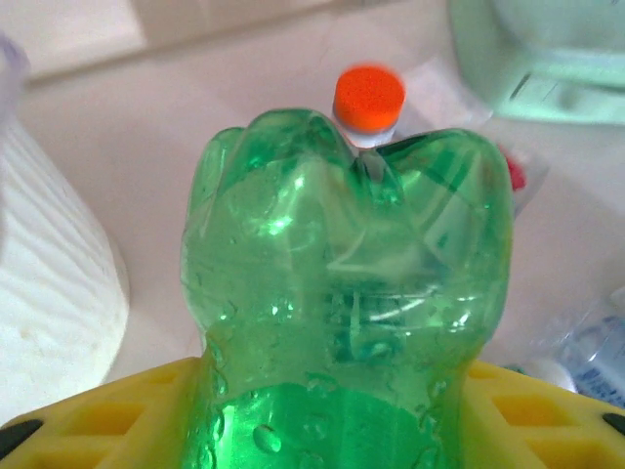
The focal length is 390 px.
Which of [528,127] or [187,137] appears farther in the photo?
[528,127]

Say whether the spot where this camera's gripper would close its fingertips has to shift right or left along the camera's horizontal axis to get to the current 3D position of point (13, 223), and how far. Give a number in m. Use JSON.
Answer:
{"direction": "left", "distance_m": 0.125}

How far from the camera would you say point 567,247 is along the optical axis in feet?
1.172

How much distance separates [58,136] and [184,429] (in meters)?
0.397

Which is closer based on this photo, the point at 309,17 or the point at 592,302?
the point at 592,302

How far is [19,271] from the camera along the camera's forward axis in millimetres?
162

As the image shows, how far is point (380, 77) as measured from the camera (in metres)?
0.282

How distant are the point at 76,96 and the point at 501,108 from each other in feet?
1.471

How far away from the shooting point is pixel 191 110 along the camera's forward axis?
0.398m

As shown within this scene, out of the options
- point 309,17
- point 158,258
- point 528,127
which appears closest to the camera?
point 158,258

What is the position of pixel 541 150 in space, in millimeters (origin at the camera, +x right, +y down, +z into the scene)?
(241, -88, 402)

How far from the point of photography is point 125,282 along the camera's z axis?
0.306m

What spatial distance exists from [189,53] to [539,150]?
39.7 centimetres

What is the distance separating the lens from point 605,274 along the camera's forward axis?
1.145 feet

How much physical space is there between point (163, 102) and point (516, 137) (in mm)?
375

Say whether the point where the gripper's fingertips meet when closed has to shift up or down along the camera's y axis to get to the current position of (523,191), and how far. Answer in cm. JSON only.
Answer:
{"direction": "up", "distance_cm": 7.0}

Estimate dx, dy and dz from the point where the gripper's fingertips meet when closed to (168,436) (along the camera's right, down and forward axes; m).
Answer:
(-0.028, 0.003, -0.023)

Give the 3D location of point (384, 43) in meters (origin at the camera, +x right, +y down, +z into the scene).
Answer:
(0.084, -0.226, 0.452)

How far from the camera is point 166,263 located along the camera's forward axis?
1.079ft

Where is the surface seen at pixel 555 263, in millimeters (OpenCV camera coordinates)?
(223, 27, 350)

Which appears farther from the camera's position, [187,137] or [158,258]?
[187,137]

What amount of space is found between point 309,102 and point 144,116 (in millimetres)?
171

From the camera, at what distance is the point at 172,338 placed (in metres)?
0.304

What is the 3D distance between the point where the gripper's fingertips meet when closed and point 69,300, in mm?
179

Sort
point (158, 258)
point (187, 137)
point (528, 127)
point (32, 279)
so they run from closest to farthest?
point (32, 279)
point (158, 258)
point (187, 137)
point (528, 127)

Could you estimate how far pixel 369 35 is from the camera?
1.498ft

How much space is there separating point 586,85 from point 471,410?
0.413m
